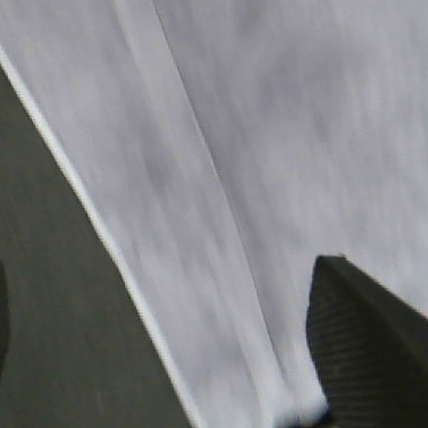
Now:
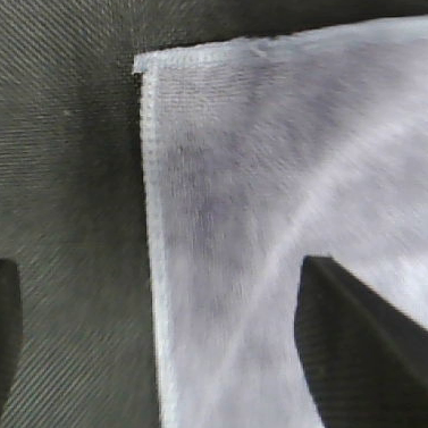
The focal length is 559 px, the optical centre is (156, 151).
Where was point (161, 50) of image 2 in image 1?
out of view
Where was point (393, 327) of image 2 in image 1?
on the gripper
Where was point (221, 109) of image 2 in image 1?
out of view
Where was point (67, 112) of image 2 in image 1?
out of view
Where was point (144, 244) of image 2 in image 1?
out of view
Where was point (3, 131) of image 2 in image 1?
out of view
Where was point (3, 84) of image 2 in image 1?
out of view
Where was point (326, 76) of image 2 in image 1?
out of view
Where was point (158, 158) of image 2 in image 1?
out of view
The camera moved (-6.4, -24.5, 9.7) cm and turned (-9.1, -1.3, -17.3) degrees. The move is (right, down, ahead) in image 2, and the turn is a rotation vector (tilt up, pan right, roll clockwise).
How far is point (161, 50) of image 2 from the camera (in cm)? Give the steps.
Same point in image 1: out of view, so can't triangulate
Estimated depth ≈ 17.1 cm
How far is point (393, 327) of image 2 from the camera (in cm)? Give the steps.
Same point in image 1: it moves with the camera, so can't triangulate
Estimated depth ≈ 8.8 cm
